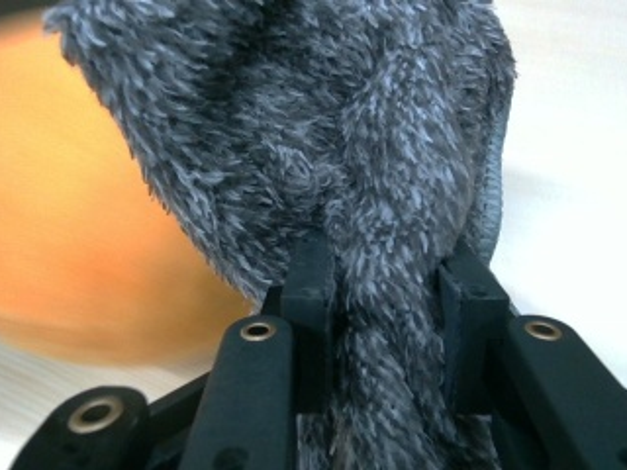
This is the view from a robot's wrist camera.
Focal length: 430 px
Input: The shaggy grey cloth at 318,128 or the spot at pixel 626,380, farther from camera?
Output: the spot at pixel 626,380
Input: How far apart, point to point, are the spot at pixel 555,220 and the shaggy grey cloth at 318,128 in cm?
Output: 14.8 centimetres
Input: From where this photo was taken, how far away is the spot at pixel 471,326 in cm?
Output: 7.3 centimetres
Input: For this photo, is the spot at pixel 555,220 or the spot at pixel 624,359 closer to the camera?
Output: the spot at pixel 624,359
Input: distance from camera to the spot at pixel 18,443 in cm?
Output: 18.1 centimetres
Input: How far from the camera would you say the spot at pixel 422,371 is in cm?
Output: 8.0 centimetres
